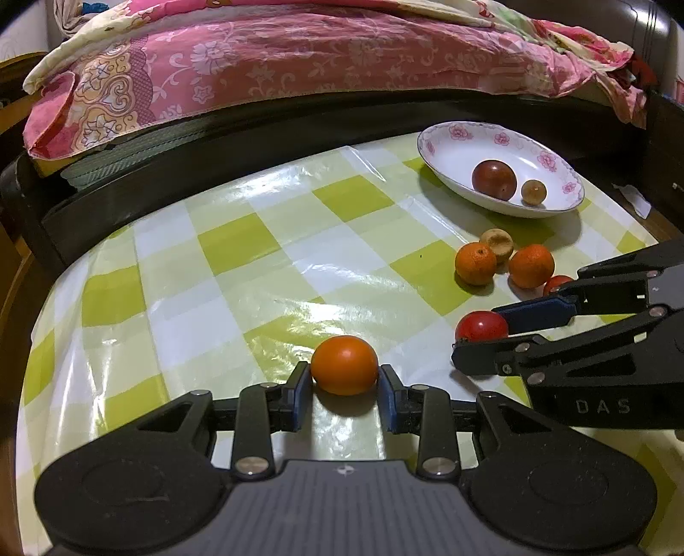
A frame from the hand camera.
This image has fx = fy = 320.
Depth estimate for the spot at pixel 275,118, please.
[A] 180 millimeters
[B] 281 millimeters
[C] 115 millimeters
B
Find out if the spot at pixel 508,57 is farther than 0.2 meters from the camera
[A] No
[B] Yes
B
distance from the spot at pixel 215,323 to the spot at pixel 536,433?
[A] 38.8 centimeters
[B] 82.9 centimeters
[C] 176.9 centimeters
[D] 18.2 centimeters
D
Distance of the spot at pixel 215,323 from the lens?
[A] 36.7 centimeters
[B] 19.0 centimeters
B
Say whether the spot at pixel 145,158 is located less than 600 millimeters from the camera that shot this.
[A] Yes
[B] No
A
